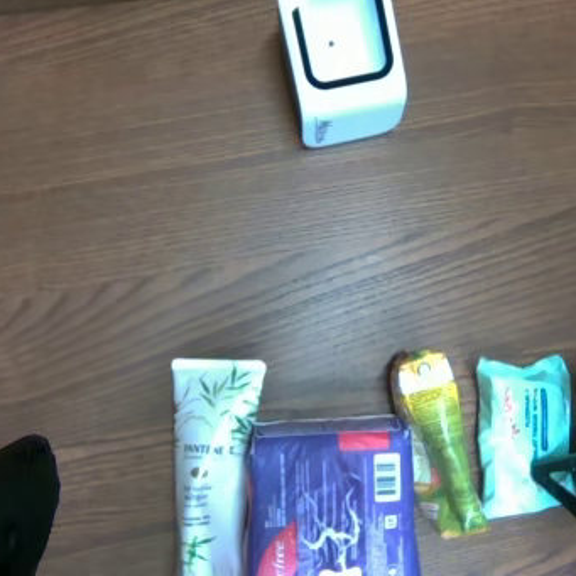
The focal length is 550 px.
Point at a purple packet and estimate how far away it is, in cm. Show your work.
Position in the image: (330, 465)
Edge pixels: (252, 495), (412, 495)
Apparent span = 412 - 252 = 160 px
Physical span ≈ 11.6 cm
Depth = focal length * physical span / apparent span = 550 * 11.6 / 160 = 39.9 cm
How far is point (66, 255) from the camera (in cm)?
45.4
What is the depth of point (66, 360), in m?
0.440
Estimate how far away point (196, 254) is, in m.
0.465
